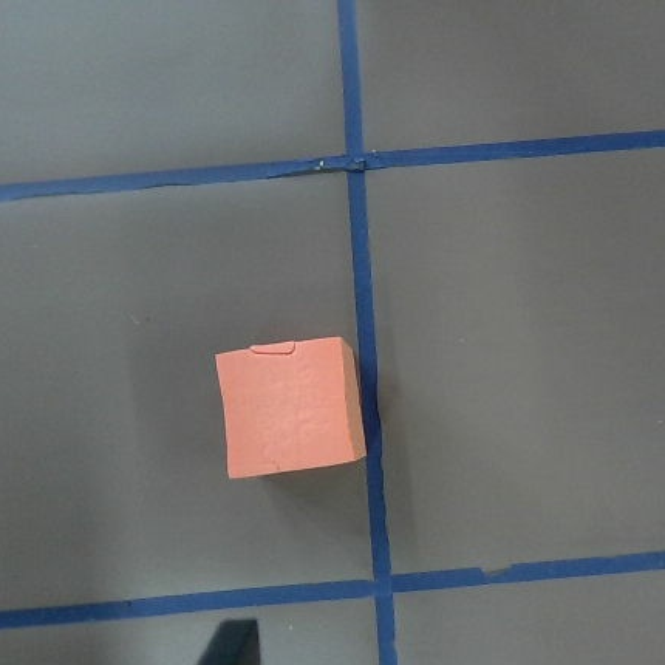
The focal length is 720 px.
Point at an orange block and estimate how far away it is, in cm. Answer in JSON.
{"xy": [288, 393], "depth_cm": 33.9}
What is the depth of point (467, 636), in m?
0.392
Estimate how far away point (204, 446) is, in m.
0.398
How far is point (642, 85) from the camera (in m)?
0.413
